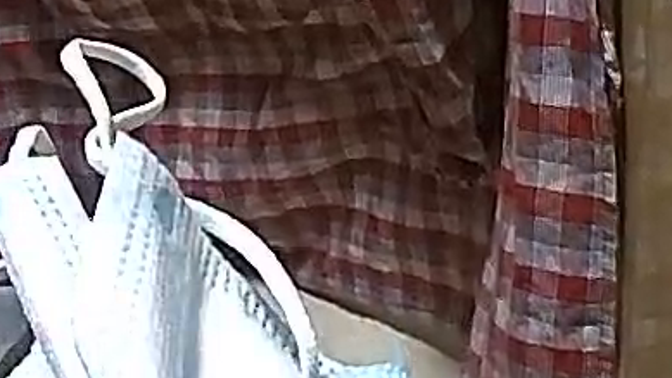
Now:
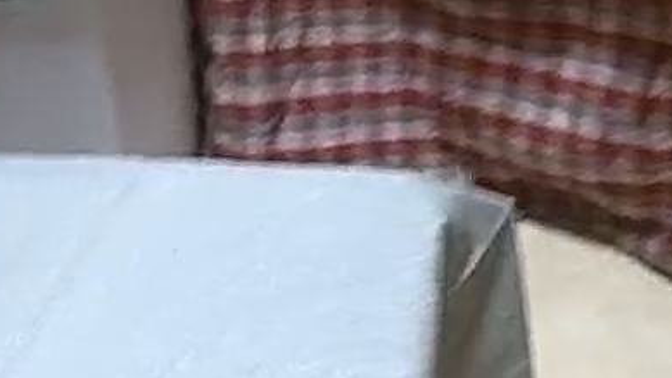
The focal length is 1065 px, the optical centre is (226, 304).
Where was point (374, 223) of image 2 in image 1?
out of view
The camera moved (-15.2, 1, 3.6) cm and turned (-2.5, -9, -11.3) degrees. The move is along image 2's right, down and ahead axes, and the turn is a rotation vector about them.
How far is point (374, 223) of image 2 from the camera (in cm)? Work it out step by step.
In image 1: out of view, so can't triangulate
Depth by eye ≈ 45.5 cm
